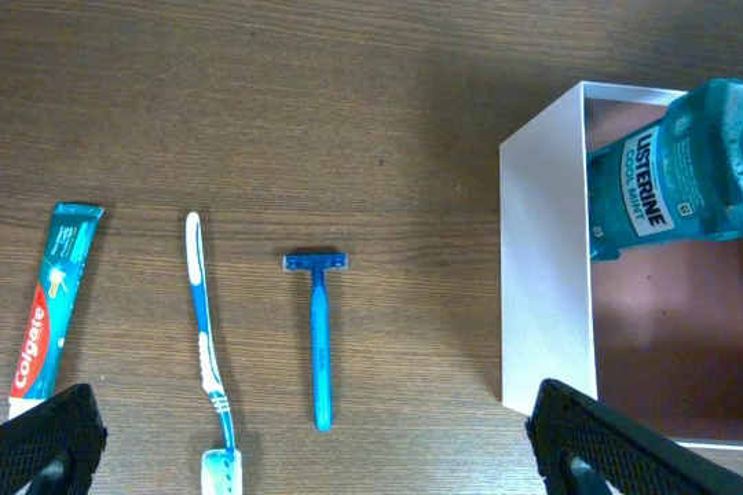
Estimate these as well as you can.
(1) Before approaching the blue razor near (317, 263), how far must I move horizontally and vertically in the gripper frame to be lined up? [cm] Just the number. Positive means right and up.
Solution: -0.2, -6.8
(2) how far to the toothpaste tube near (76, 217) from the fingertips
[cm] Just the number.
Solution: 25.5
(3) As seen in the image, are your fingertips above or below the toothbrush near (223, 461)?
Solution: above
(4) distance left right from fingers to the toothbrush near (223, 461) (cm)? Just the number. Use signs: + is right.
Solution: -5.8
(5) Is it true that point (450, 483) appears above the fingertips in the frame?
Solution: no
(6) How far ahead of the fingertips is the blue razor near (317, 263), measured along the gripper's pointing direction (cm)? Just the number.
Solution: 19.3
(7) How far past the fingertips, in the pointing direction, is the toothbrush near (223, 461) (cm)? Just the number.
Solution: 11.6
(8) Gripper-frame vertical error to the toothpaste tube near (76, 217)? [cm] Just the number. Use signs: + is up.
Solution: -3.7
